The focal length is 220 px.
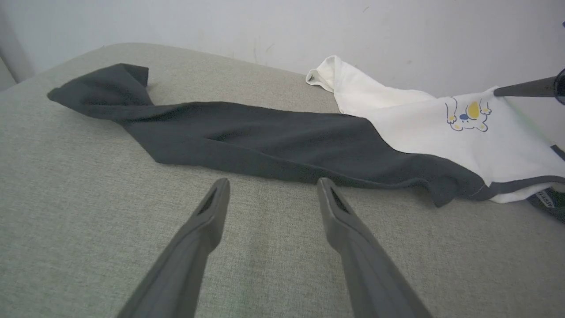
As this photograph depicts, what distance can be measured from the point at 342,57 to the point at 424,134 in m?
0.372

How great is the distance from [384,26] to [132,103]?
1.796 ft

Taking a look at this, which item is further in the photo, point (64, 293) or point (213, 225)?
point (64, 293)

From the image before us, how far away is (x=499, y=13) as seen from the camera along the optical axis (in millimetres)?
451

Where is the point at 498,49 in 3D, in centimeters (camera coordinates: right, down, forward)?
(52.6, -25.3, 49.5)

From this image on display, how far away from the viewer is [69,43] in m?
0.612

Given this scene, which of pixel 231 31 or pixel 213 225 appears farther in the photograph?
pixel 231 31

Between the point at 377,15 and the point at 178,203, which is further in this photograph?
the point at 377,15

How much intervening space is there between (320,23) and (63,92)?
50.9cm

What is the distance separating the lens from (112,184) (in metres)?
0.172

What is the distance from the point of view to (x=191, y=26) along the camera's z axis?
0.551 m

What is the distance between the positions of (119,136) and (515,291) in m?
0.373

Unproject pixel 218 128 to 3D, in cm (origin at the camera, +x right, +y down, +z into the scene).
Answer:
(-6.1, -2.4, 21.5)

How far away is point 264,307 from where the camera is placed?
5.37 inches

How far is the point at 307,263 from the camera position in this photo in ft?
0.509

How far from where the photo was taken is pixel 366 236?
0.225ft

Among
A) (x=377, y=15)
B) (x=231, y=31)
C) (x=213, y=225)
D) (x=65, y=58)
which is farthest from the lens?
(x=65, y=58)

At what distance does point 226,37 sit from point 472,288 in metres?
0.639

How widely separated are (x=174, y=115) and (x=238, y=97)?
97 mm

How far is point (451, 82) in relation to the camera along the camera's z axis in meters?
0.561

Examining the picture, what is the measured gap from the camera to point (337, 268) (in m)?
0.156

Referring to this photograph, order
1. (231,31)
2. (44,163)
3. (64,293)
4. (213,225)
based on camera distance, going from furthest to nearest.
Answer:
(231,31), (44,163), (64,293), (213,225)

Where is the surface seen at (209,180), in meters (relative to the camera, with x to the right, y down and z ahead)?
(-0.061, 0.023, 0.186)
